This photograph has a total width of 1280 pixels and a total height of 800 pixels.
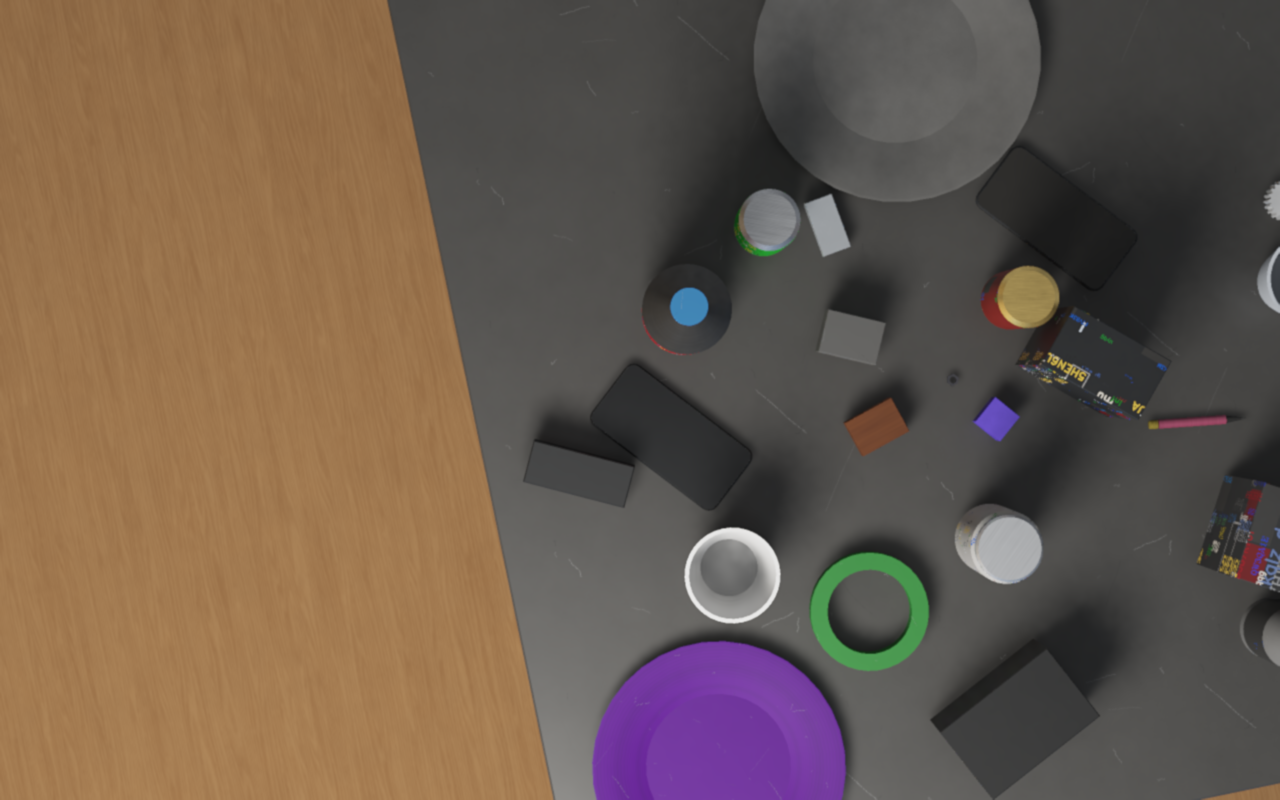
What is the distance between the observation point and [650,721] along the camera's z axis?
2.659 metres

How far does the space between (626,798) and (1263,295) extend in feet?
2.389

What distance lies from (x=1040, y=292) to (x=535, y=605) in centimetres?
53.7

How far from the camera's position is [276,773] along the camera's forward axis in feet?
11.518

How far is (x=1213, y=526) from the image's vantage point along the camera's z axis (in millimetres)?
2641

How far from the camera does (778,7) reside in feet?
8.657

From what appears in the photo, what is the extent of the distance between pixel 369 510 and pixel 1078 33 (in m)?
1.205

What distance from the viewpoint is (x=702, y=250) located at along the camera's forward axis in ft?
8.729

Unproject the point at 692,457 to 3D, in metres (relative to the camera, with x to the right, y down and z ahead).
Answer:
(0.047, 0.052, 2.655)

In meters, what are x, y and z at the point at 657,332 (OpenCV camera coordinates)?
(0.015, -0.056, 2.461)

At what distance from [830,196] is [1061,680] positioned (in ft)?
1.563

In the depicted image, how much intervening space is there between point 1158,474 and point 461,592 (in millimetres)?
1098

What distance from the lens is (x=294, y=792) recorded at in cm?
351.1

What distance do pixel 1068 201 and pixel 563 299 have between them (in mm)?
464

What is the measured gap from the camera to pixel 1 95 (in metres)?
3.501

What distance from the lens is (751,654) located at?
8.693 feet

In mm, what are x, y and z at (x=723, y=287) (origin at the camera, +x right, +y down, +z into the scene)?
(70, -94, 2469)

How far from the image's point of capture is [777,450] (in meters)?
2.663
